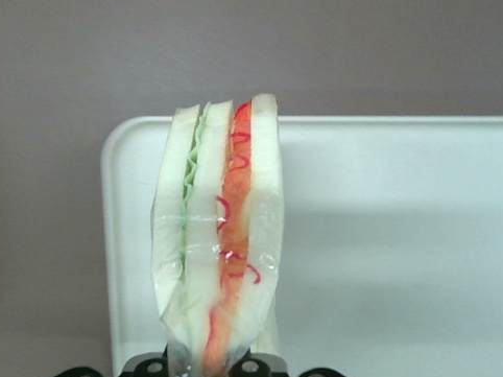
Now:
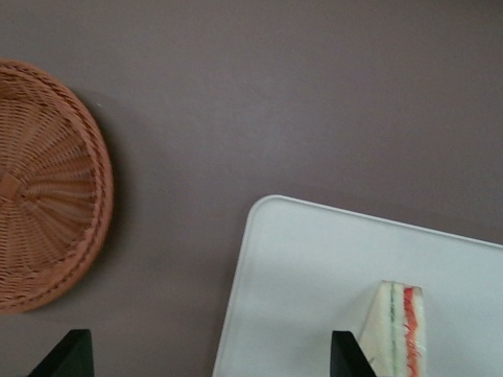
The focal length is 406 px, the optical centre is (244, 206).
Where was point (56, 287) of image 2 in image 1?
out of view
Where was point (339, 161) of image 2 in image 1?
[233, 40]
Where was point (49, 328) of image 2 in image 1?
out of view
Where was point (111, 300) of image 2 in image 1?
out of view
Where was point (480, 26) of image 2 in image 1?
out of view
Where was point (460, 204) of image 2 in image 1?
[444, 67]
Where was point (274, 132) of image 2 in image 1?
[115, 16]
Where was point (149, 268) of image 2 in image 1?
out of view
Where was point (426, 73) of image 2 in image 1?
out of view
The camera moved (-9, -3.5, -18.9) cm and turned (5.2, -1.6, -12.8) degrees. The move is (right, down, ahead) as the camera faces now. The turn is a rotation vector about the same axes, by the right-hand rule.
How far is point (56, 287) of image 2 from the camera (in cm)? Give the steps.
Match in image 1: out of view, so can't triangulate
Depth by eye ≈ 46.0 cm
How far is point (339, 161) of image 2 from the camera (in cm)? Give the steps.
Match in image 1: (233, 40)
Lens distortion: small
Without the rotation = (233, 40) rotated by (-5.2, 1.6, 12.8) degrees = (276, 84)
Parallax in y = 84 - 161 = -77 px
Pixels from centre = 84 - 206 = -122 px
Depth = (focal length × move down - pixels from centre × move ahead) / parallax = (406 × (-3.5) - (-122) × (-18.9)) / (-77) = (-1421 - 2305.8) / (-77) = -3726.8 / (-77) = 48.4 cm
